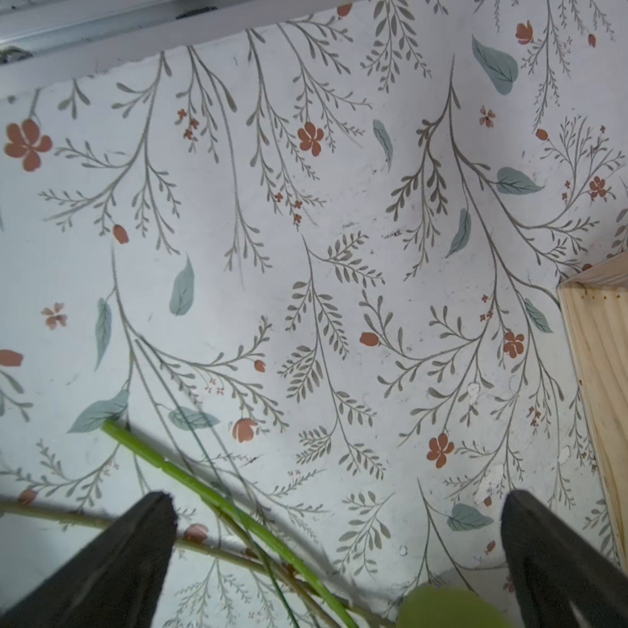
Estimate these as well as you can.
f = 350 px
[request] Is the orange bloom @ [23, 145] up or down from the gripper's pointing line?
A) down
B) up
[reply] B) up
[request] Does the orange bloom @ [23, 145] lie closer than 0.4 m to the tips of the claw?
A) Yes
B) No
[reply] A) Yes
